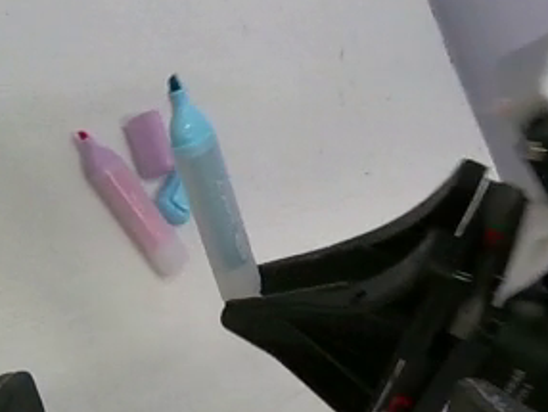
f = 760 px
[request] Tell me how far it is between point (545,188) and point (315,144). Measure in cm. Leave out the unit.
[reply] 39.1
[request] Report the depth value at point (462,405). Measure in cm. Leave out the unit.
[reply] 13.6
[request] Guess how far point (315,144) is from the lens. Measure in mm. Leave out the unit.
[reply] 615
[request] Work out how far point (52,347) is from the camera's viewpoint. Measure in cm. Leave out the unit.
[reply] 41.8
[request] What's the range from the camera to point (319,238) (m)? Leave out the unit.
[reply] 0.581
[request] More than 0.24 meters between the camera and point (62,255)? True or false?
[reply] true
